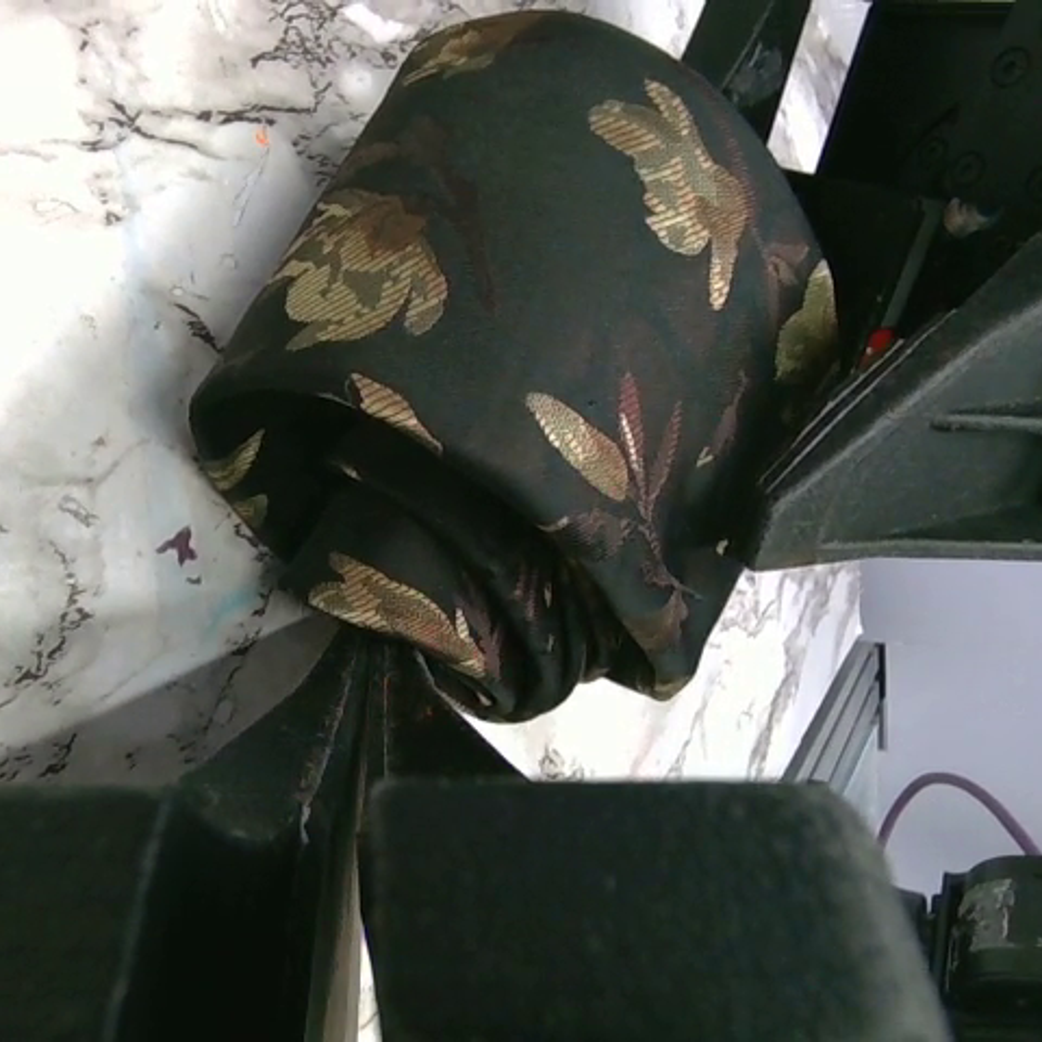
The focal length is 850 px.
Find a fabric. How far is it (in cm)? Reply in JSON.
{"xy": [530, 348], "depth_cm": 10.5}
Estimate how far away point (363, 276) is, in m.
0.11
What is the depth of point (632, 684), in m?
0.14
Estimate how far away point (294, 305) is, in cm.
11.1
